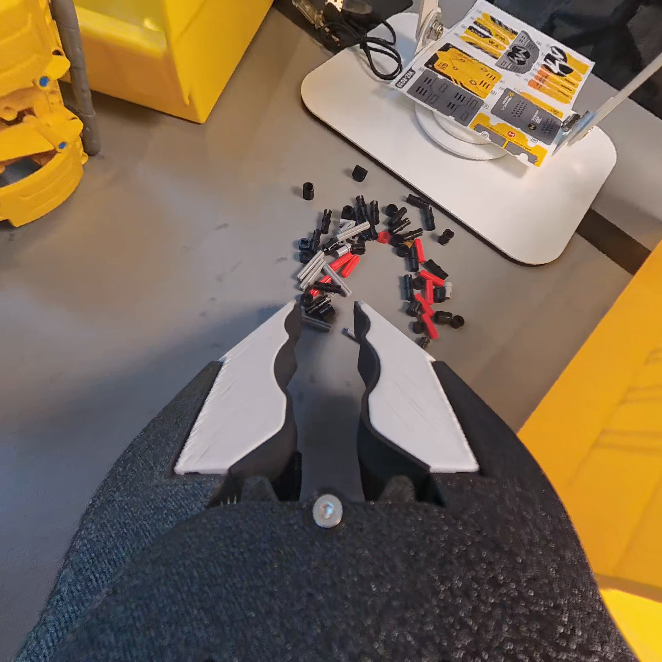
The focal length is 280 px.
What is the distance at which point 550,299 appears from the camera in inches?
7.25

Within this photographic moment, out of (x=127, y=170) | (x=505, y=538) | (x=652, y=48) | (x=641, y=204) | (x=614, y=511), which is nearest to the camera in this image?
(x=505, y=538)

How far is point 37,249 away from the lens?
155 mm

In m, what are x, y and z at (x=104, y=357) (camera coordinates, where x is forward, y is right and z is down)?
(0.143, -0.117, 0.014)

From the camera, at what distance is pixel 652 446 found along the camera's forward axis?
8.7 cm

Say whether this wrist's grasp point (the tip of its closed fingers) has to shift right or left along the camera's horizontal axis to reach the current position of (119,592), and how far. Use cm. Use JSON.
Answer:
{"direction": "left", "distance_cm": 3.2}

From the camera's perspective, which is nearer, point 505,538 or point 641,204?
point 505,538

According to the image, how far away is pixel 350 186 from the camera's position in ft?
0.631

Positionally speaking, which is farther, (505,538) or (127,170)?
(127,170)

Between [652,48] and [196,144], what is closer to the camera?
[196,144]

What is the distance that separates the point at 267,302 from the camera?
0.531 feet

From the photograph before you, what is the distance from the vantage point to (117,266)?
15.8 centimetres

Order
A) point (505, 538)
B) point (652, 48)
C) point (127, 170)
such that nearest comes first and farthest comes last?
point (505, 538) < point (127, 170) < point (652, 48)

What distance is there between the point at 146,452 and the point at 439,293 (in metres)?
0.159

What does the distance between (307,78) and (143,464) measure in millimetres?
268

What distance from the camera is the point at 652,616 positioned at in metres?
0.068

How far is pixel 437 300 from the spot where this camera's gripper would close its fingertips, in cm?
6.9

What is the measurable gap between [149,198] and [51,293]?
7.6 cm

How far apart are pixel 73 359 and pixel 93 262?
55 millimetres

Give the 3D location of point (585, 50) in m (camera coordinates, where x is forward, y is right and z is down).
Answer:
(1.322, 1.211, -1.334)

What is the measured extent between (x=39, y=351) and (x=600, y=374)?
0.916 feet

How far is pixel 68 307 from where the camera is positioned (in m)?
0.148

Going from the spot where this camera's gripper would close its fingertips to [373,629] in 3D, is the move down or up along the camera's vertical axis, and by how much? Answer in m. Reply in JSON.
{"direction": "down", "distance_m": 0.056}

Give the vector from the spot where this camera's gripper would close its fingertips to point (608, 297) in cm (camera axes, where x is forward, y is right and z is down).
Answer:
(3.7, 18.9, -0.9)

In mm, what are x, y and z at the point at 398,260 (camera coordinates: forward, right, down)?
(180, 44, -46)

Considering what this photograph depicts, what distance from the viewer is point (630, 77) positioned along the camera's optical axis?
4.299ft

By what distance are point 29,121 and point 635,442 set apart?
29.0 centimetres
